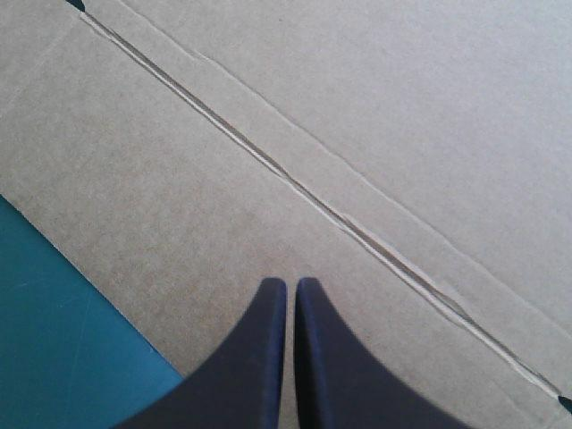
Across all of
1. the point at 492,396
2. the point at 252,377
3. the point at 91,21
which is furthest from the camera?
the point at 91,21

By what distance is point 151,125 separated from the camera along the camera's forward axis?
241 millimetres

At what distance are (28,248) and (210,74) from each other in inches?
5.18

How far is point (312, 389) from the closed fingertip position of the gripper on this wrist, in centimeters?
4.9

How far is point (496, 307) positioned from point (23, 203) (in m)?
0.236

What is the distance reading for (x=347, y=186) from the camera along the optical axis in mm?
227

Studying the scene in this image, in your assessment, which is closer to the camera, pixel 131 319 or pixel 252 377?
pixel 252 377

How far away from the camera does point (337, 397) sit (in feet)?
0.221

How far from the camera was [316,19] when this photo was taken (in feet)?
0.867

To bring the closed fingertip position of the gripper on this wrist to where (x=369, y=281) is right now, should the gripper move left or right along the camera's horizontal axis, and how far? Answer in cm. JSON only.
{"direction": "right", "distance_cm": 3.9}

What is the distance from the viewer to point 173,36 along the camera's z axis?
0.260 m

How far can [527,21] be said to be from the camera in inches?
10.31

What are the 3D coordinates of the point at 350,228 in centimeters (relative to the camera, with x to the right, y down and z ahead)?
(3.3, 1.7, 21.9)

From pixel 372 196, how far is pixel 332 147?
0.034 m

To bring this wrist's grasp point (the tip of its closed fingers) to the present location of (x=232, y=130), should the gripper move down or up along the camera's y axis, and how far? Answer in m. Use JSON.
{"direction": "up", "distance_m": 0.066}

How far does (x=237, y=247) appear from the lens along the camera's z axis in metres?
0.218

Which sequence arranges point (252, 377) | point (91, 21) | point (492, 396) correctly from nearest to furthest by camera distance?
point (252, 377), point (492, 396), point (91, 21)

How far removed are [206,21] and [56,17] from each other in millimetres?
89

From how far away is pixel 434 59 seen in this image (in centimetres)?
25.3

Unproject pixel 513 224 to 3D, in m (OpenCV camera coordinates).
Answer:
(0.112, 0.015, 0.218)

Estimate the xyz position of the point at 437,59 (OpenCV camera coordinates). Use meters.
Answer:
(0.087, -0.077, 0.253)

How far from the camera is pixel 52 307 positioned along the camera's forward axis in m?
0.214

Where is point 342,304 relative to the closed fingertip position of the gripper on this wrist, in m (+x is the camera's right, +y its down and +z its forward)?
(0.026, 0.020, 0.085)

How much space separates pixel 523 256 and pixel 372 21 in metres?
0.155

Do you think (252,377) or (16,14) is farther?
(16,14)

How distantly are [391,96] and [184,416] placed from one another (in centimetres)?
21.6
